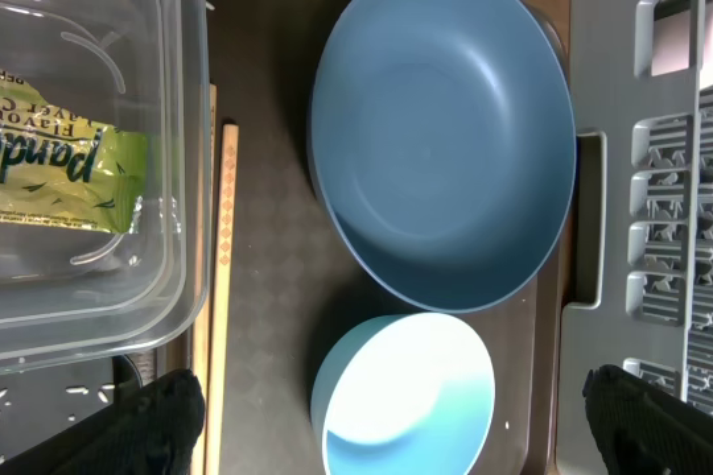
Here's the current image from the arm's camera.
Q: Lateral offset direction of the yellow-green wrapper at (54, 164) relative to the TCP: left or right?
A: Left.
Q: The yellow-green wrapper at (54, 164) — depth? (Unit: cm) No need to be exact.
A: 16 centimeters.
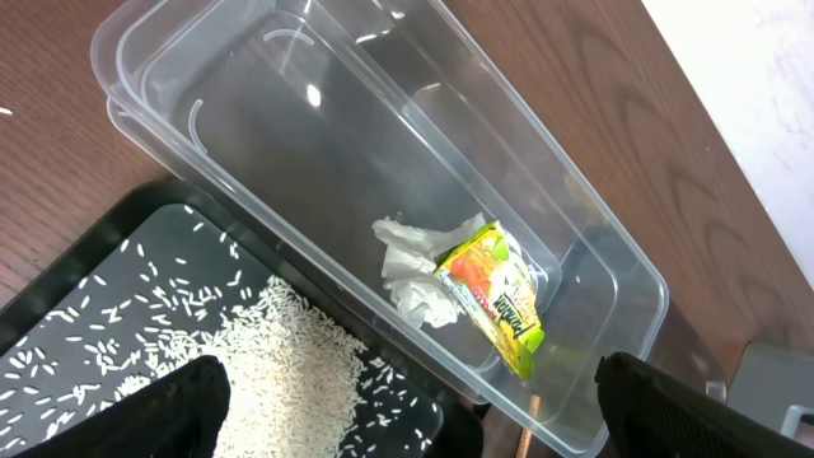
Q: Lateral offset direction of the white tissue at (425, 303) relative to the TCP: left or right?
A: Right.
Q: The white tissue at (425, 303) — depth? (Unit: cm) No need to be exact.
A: 26 centimeters.
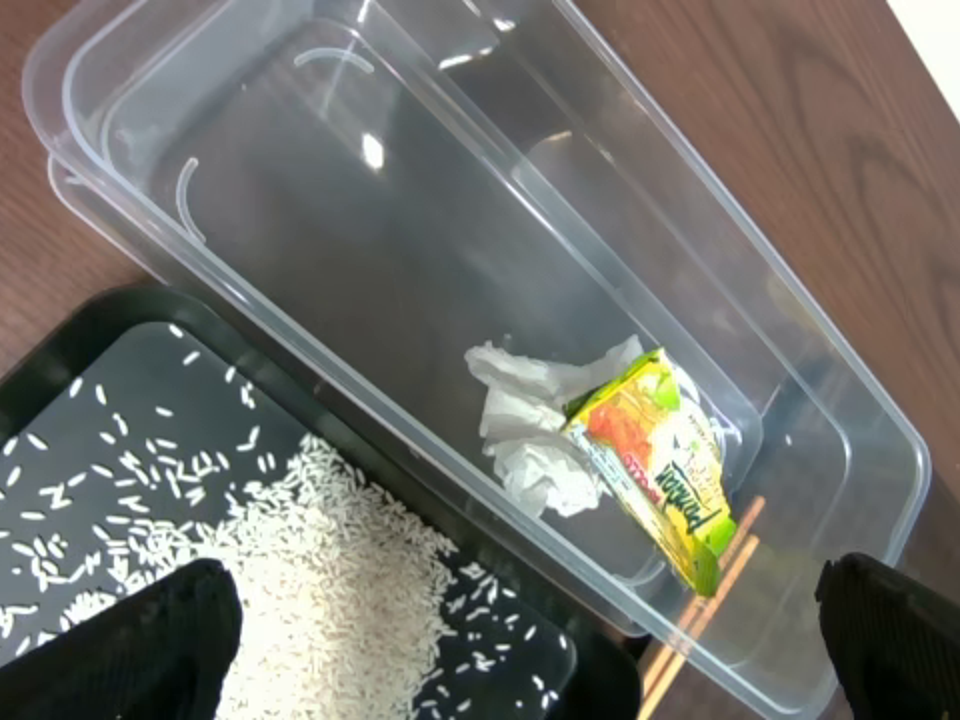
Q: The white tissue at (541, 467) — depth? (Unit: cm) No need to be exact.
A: 26 centimeters.
